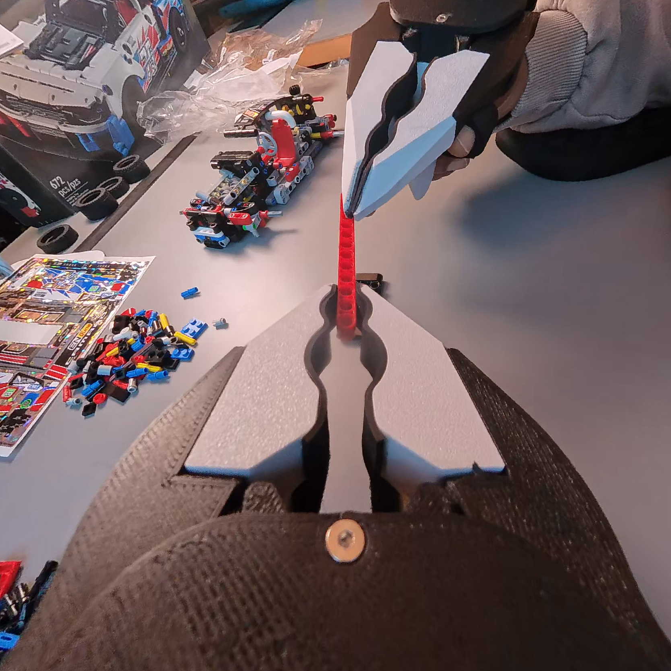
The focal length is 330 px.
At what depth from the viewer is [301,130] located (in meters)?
0.372

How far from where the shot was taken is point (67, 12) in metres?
0.398

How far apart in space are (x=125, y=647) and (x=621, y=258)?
0.916ft

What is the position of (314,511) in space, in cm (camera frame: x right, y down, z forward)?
(-1.0, 8.8, 17.1)

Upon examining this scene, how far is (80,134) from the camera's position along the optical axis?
445mm

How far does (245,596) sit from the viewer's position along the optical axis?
0.047 m

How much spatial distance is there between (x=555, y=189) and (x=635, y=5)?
108 mm

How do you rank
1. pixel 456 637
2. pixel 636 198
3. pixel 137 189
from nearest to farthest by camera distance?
pixel 456 637, pixel 636 198, pixel 137 189

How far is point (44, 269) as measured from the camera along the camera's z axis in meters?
0.366

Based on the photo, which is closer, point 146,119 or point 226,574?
point 226,574

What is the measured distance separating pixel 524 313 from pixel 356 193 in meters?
0.129

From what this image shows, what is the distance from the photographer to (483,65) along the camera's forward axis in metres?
0.149

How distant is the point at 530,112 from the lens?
0.706 feet

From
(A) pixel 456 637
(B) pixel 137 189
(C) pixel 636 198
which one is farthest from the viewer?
(B) pixel 137 189

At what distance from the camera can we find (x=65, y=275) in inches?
14.07

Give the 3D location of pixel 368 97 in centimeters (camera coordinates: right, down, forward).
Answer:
(1.8, -12.5, 16.1)

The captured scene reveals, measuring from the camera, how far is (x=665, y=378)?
0.520 feet

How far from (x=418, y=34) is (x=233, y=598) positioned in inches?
9.38

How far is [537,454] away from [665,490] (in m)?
0.128

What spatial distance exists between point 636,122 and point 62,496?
1.550 ft

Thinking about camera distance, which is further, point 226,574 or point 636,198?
point 636,198

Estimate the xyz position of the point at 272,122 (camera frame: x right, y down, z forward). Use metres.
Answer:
(-0.067, -0.231, 0.339)

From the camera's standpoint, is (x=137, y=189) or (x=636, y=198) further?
(x=137, y=189)
